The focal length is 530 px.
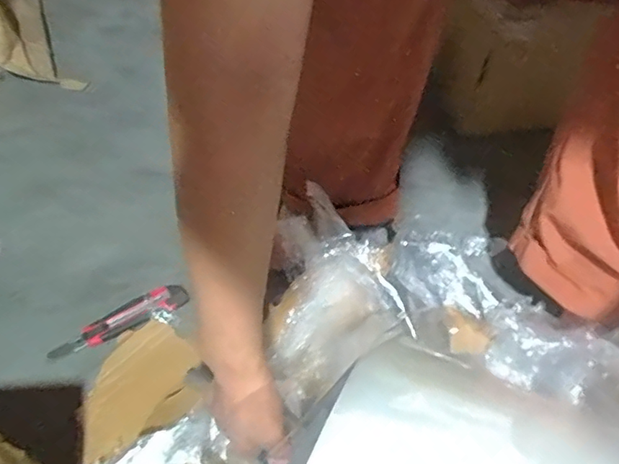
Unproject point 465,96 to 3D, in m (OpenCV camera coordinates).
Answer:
(0.254, -0.221, 0.858)

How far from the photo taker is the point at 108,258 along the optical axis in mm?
808

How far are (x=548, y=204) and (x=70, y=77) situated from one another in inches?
37.10

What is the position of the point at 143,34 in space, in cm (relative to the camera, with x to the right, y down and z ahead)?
(-39.0, -46.4, 124.2)

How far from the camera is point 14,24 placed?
1.067 m

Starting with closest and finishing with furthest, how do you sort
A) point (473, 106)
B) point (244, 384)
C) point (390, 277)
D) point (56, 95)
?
point (244, 384) → point (390, 277) → point (473, 106) → point (56, 95)

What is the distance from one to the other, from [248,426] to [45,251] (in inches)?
20.72

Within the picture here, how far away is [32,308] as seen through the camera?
75.5 cm

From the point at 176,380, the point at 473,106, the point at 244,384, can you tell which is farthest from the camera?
the point at 473,106

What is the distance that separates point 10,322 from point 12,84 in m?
0.569

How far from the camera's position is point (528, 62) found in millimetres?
856

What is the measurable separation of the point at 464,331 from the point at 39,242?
641mm

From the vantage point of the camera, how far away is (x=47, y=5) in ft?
3.890

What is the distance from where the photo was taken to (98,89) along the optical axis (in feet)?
3.567

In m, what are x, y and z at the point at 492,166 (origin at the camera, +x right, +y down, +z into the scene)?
(0.316, -0.113, 0.909)

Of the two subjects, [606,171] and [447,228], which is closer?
[606,171]

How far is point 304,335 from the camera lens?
0.665 m

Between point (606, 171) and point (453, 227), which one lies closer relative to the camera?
point (606, 171)

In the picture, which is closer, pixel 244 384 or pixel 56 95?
pixel 244 384

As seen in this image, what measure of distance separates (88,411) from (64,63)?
74.5 centimetres

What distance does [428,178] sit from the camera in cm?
88.3

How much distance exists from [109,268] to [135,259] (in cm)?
4.0

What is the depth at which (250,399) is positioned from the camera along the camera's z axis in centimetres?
42.9
